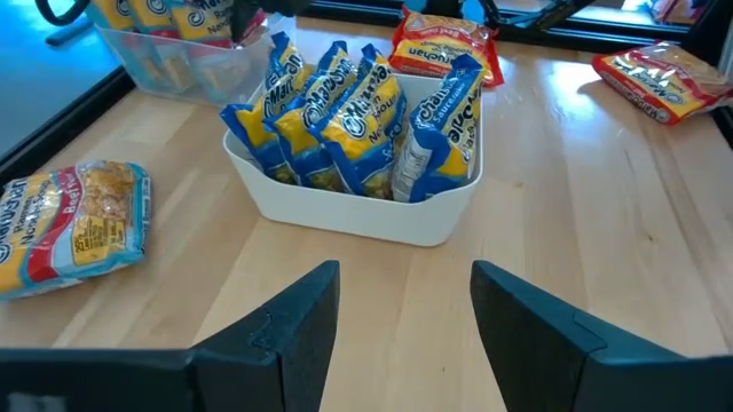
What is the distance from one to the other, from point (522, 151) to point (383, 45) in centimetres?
28.3

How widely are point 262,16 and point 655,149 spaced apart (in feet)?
1.54

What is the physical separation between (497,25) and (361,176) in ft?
1.41

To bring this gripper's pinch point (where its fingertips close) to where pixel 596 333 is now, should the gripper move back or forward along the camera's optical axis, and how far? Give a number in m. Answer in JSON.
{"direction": "back", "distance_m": 0.046}

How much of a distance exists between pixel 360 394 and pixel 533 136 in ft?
1.10

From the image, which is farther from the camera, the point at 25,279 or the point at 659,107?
the point at 659,107

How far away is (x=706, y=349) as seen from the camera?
26.8 cm

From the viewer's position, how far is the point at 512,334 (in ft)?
0.27

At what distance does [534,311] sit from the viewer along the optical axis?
7.2cm

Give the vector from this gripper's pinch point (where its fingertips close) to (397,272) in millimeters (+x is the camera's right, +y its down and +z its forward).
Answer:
(13, 33, 195)

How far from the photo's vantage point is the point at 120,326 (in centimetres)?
27.0

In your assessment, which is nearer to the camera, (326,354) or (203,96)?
(326,354)

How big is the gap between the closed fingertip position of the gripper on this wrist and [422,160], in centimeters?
15.1

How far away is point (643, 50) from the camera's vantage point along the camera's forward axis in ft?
1.67

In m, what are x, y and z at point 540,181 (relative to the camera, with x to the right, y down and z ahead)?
(0.173, -0.029, 0.376)

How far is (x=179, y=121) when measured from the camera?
1.413 feet

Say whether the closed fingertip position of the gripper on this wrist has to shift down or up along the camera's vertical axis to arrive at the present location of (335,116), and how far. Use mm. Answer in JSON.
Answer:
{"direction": "up", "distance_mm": 86}

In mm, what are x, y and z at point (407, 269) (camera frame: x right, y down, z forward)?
(31, 49, 307)

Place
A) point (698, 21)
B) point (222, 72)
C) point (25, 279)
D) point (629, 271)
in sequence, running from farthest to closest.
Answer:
1. point (698, 21)
2. point (222, 72)
3. point (629, 271)
4. point (25, 279)

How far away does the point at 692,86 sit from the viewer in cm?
44.9

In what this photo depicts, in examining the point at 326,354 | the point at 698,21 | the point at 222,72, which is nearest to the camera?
the point at 326,354

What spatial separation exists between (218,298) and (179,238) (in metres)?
0.07

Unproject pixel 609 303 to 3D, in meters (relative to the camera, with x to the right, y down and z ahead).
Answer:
(0.190, 0.074, 0.290)

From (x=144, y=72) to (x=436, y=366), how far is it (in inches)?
17.87

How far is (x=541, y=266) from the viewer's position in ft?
1.02

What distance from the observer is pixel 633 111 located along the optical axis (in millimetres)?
458
